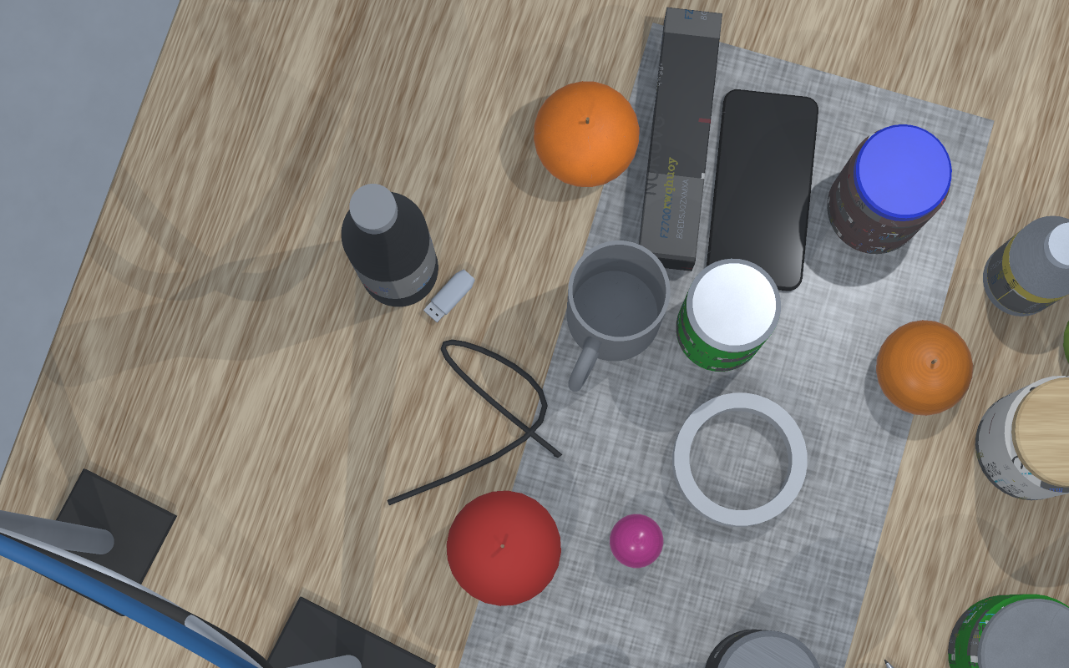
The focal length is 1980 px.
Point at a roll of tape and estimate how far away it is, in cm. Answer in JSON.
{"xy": [786, 433], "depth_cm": 146.1}
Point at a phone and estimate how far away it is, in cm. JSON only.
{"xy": [764, 183], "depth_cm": 150.4}
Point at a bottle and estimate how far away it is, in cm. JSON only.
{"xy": [389, 246], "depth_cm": 133.2}
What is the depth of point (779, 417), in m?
1.463
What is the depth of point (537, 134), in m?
1.466
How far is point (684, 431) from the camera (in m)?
1.462
